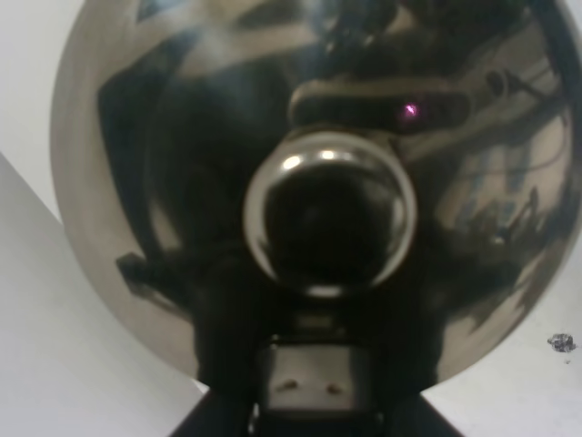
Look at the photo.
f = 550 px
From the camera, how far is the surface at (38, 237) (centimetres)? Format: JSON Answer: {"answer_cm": 41}
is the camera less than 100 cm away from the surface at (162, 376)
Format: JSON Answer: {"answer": true}
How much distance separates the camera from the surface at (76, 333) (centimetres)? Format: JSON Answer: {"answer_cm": 42}
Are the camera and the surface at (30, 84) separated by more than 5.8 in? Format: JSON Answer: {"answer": true}
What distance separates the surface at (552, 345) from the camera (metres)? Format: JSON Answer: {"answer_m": 0.24}
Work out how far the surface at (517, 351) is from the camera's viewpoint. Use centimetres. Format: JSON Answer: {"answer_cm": 25}
